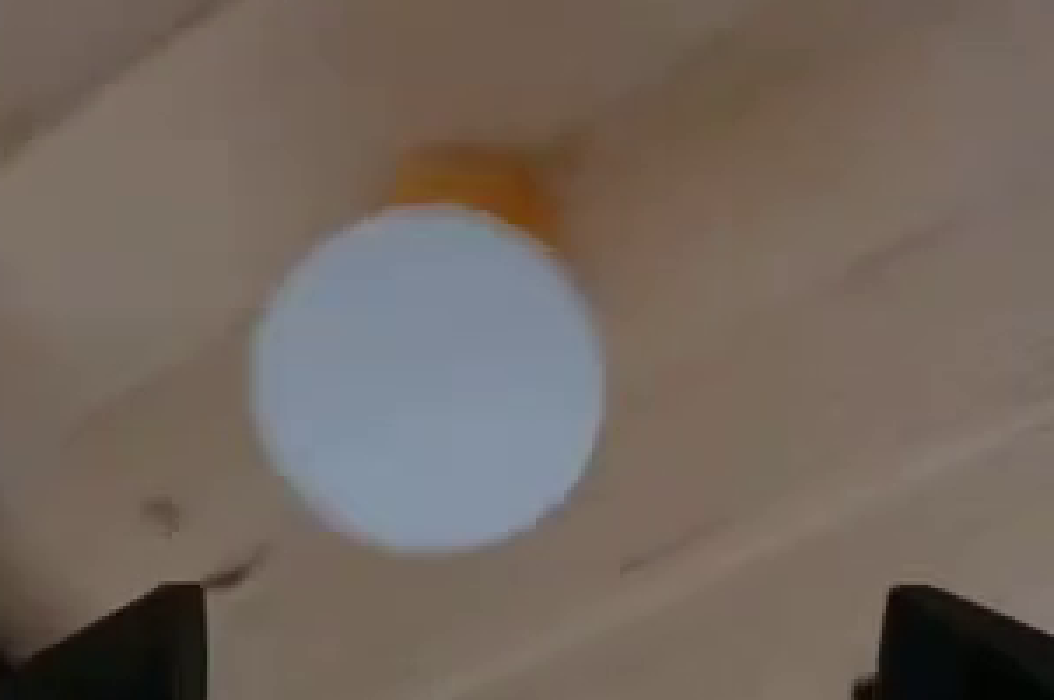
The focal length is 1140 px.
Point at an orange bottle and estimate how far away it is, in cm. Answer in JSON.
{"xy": [425, 376], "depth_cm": 14.3}
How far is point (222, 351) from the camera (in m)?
0.21
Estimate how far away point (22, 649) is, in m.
0.25
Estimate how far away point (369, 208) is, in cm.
20.0
